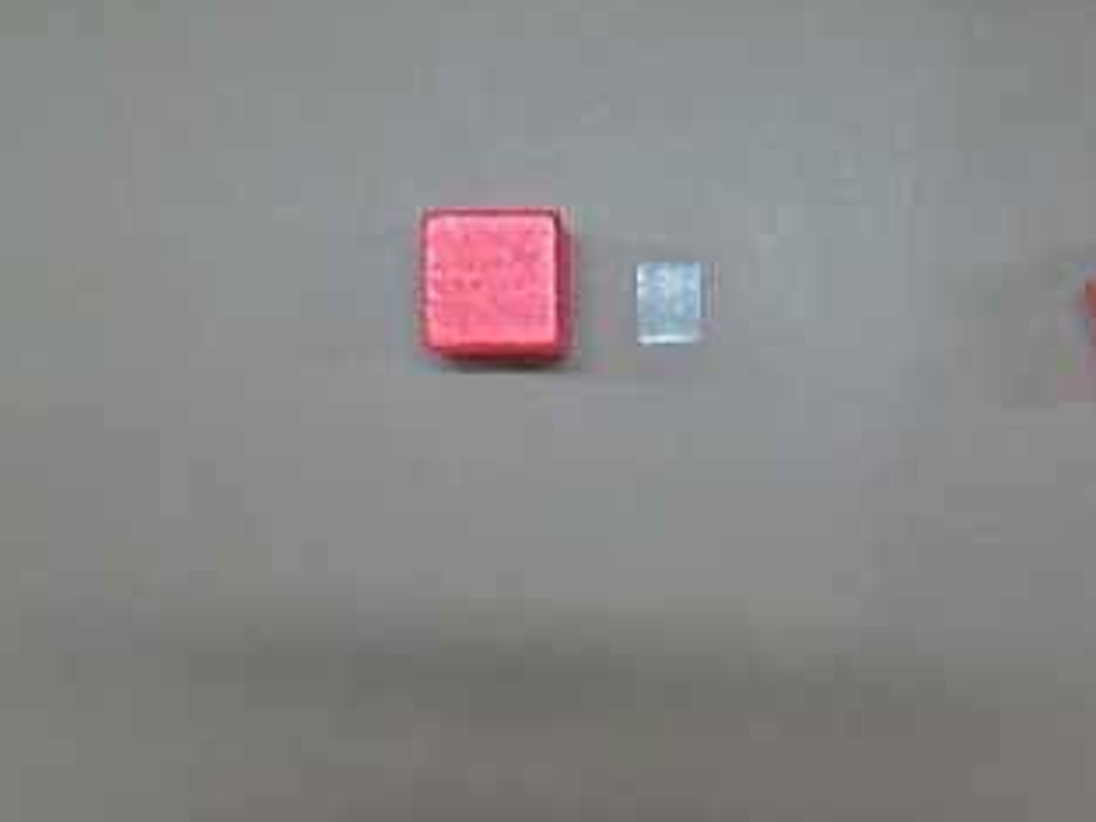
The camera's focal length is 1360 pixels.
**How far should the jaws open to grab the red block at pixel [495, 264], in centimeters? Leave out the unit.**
5

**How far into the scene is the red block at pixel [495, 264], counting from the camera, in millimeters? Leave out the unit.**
488

